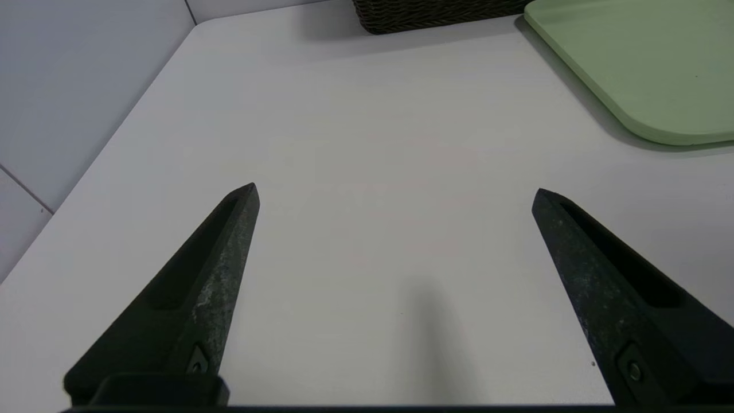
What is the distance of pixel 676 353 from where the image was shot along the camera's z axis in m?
0.07

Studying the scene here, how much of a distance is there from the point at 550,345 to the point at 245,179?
0.23 meters

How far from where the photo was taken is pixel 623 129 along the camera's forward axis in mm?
261

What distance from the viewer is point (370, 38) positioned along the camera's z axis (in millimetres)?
435

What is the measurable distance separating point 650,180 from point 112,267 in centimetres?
34.5

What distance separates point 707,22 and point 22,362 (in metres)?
0.59

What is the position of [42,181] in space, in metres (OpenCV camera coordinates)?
(-0.249, -0.021, 0.281)

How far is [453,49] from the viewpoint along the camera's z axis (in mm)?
384

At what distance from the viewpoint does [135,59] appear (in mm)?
412

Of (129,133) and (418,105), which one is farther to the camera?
(129,133)

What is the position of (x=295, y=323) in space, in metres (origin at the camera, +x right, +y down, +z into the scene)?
(-0.037, 0.060, 0.193)

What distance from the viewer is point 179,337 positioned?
0.07m

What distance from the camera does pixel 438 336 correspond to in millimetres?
177

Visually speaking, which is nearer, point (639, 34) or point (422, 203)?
point (422, 203)

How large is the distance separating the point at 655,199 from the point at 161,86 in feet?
1.57

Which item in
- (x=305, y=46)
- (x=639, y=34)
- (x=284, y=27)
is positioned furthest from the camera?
(x=284, y=27)

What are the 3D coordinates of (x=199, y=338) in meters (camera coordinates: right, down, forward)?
(-0.034, 0.027, 0.076)

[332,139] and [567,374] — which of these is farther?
[332,139]

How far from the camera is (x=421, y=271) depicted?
0.668ft

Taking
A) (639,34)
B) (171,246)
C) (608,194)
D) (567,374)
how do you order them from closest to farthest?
1. (567,374)
2. (608,194)
3. (171,246)
4. (639,34)

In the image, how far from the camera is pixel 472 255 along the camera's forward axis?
206mm

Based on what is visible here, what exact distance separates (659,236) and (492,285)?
96 millimetres

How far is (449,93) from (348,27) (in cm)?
21.5
